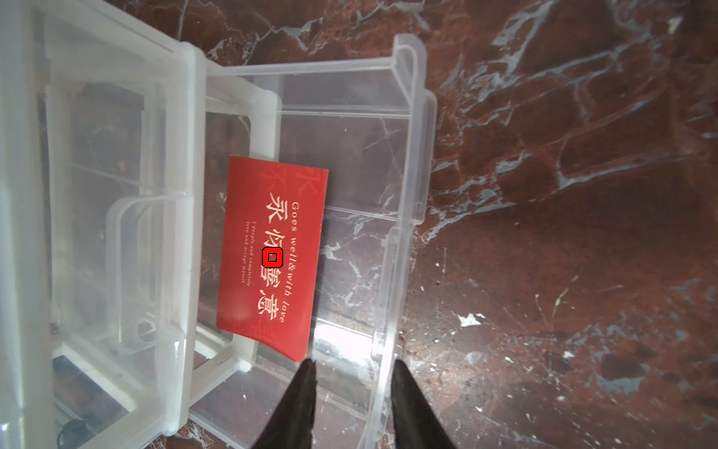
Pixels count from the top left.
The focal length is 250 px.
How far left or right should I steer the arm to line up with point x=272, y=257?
left by 0.065 metres

